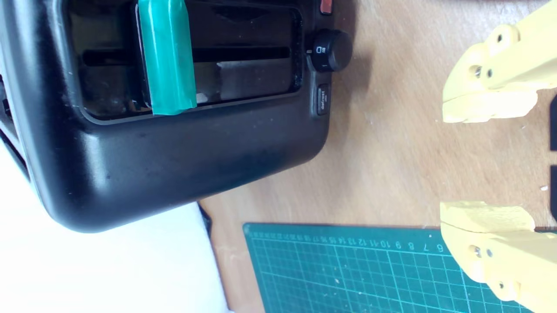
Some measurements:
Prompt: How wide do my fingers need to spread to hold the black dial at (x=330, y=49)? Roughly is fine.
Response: around 3 centimeters

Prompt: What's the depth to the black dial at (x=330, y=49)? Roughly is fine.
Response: around 27 centimeters

